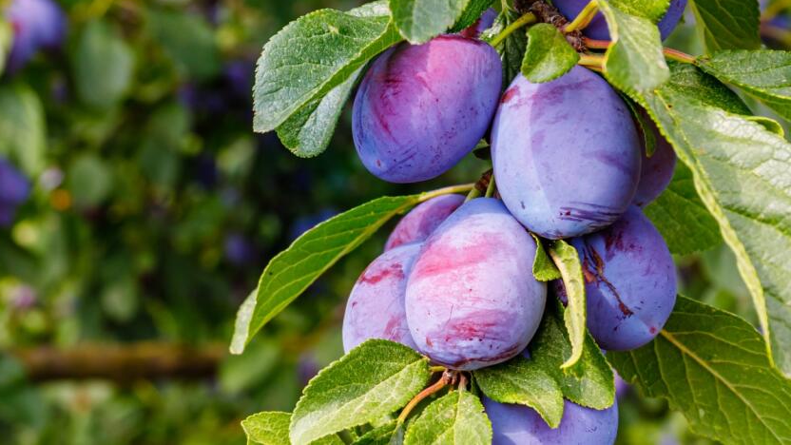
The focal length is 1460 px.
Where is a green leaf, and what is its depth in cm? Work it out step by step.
Location: (316, 259)
Opposite edges: (230, 344), (468, 186)
Apparent size = √((468 − 230)² + (344 − 186)²) = 286 px
Physical size ≈ 8.6 cm
Distance = focal length × physical size ÷ apparent size = 1460 × 8.6 ÷ 286 = 43.9 cm
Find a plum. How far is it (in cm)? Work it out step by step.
Location: (475, 289)
Opposite edges: (460, 369), (491, 200)
Apparent size = √((491 − 460)² + (369 − 200)²) = 172 px
Physical size ≈ 4.5 cm
Distance = focal length × physical size ÷ apparent size = 1460 × 4.5 ÷ 172 = 38.2 cm
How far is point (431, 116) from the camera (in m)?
0.404
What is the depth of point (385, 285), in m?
0.413
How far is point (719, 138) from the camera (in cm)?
37.2
